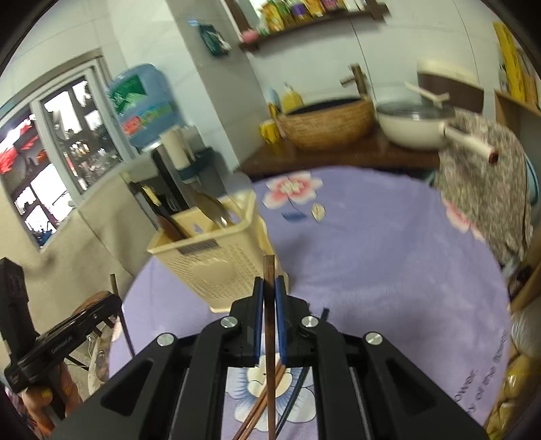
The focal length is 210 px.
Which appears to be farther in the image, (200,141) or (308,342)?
(200,141)

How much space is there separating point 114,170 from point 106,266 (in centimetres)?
49.5

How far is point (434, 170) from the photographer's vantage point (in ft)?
1.50

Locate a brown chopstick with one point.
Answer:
(269, 271)

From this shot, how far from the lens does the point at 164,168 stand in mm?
742

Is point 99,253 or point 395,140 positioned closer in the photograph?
point 395,140

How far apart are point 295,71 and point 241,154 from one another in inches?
20.52

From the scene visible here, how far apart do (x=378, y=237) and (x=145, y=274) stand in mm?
538

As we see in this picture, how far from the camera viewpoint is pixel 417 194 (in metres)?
0.33

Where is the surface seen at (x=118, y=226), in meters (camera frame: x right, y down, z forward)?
(-0.772, -0.012, 0.854)

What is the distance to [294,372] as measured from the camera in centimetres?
20.2

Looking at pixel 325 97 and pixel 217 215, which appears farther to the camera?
pixel 325 97

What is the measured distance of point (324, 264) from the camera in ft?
1.03

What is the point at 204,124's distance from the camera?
2.665ft

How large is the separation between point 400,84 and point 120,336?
1.31 m

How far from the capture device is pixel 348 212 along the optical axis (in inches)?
15.09

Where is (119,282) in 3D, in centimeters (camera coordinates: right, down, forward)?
(-79.4, 27.9, 85.6)

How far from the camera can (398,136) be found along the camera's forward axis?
0.48 meters
